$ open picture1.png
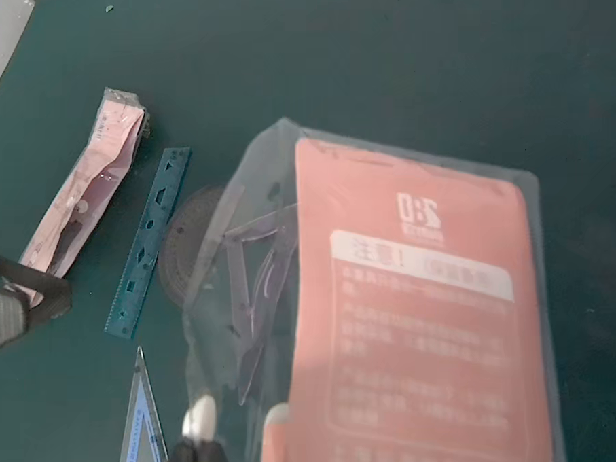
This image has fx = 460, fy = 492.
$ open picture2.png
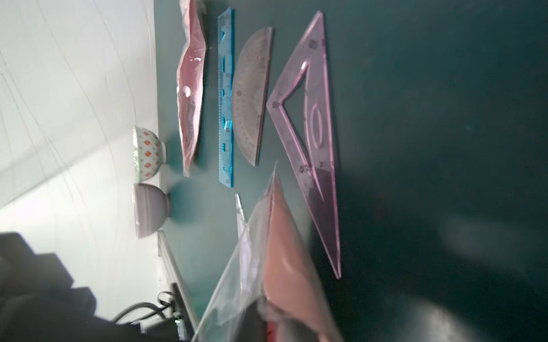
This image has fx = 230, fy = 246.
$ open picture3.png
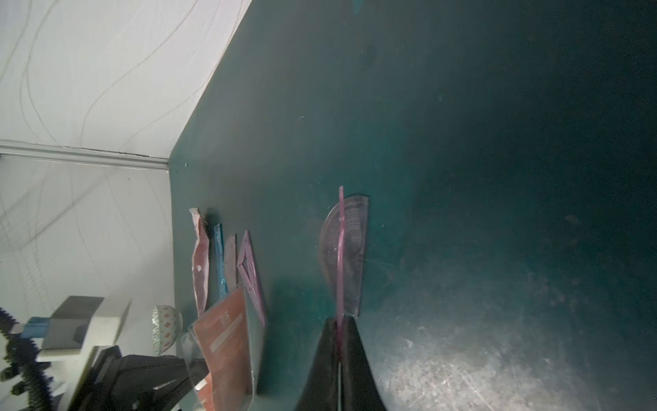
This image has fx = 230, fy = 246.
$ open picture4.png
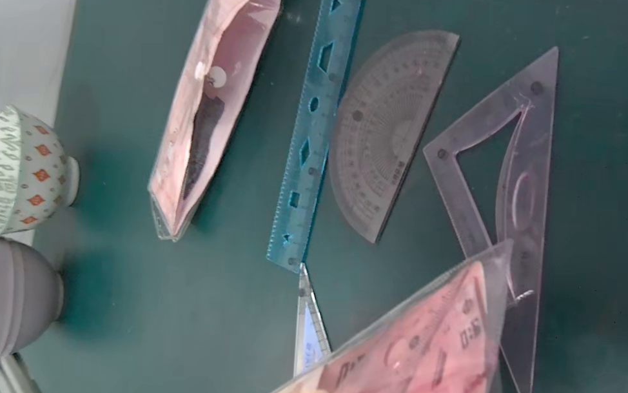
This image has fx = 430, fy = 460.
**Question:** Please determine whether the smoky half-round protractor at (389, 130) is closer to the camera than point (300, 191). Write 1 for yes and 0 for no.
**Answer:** 1

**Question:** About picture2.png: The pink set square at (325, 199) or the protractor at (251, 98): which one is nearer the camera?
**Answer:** the pink set square

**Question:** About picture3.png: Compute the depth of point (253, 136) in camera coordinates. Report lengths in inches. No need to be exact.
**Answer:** 14 in

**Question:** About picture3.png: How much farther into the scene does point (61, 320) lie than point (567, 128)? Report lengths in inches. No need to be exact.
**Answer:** 3 in

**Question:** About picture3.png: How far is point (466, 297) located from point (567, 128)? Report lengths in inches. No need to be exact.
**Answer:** 4 in

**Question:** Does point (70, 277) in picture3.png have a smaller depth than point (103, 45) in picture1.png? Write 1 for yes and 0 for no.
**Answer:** 0

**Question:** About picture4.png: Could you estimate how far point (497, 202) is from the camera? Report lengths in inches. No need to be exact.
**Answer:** 7 in

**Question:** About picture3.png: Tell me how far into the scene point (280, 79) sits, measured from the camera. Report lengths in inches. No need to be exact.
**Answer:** 12 in

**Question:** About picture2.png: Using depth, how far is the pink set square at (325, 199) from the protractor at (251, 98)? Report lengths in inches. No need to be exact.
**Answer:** 4 in

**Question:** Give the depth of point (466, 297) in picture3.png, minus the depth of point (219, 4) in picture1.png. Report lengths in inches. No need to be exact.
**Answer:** -12 in

